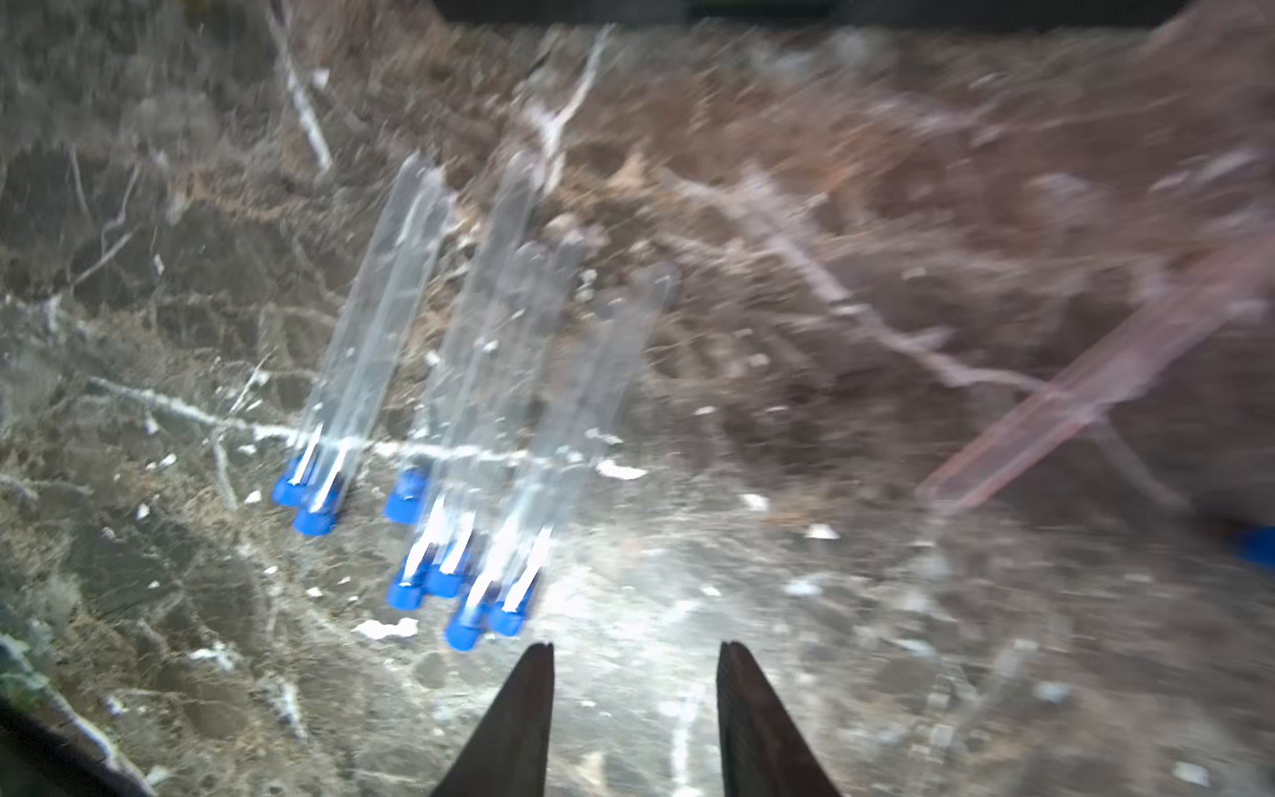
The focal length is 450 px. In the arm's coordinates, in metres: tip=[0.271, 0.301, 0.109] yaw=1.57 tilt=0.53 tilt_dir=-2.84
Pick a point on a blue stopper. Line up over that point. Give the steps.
Blue stopper: at (414, 479)
Where the gripper would land: (673, 545)
Gap right in the image ≈ -0.119 m
Gap up in the image ≈ 0.024 m
Image right, in the arm's axes = (cos(yaw), sin(yaw)) = (cos(1.57), sin(1.57)) = (0.001, 1.000)
Image up, in the arm's axes = (-sin(yaw), cos(yaw)) = (-1.000, 0.001)
Move = gap right × image right + gap up × image up = -0.119 × (0.001, 1.000) + 0.024 × (-1.000, 0.001) = (-0.024, -0.119) m
Target = tip + move = (0.271, 0.301) + (-0.024, -0.119) = (0.247, 0.182) m
Length of the move = √((-0.024)² + (-0.119)²) = 0.121 m
Lined up to begin with (within 0.02 m)? 0.121 ≥ 0.02, so no
